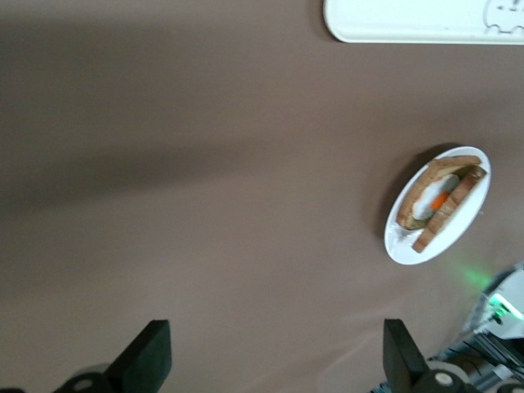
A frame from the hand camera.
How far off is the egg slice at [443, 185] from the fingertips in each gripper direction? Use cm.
right 22.0 / up 3.7 / forward 37.1

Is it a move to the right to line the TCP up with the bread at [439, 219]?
Yes

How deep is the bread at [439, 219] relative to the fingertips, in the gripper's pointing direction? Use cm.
35.5

